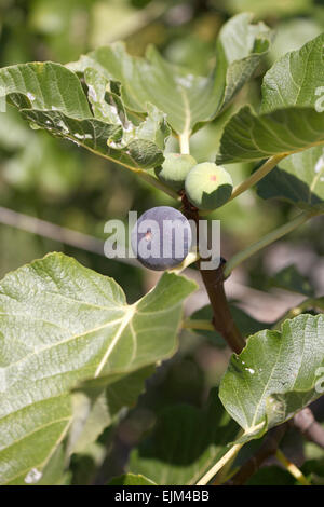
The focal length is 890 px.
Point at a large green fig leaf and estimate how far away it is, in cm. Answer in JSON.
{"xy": [180, 82], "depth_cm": 79.1}
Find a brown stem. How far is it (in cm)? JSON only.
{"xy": [217, 292], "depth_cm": 62.1}
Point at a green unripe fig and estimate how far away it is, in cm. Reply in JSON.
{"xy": [208, 186], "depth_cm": 57.5}
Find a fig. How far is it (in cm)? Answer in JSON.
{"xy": [161, 237], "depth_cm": 57.1}
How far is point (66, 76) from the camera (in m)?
0.597
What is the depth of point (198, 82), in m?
0.788
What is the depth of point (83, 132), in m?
0.583
